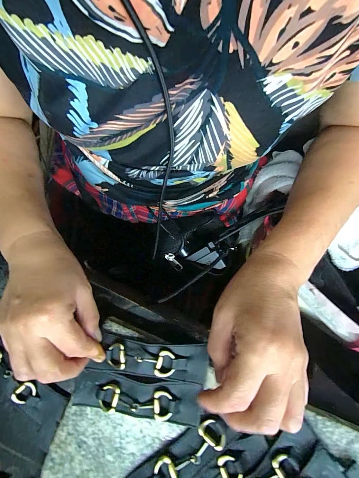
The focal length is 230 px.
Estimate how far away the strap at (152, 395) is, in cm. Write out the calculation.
Edges: (74, 388), (199, 407)
Physical size ≈ 12.4 cm
Size in the image = √((199 − 74)² + (407 − 388)²) = 126 px
Distance = focal length × physical size ÷ size in the image = 230 × 12.4 ÷ 126 = 22.6 cm
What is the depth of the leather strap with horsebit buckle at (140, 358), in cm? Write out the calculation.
Edges: (87, 365), (205, 378)
Physical size ≈ 12.0 cm
Size in the image = √((205 − 87)² + (378 − 365)²) = 119 px
Distance = focal length × physical size ÷ size in the image = 230 × 12.0 ÷ 119 = 23.2 cm
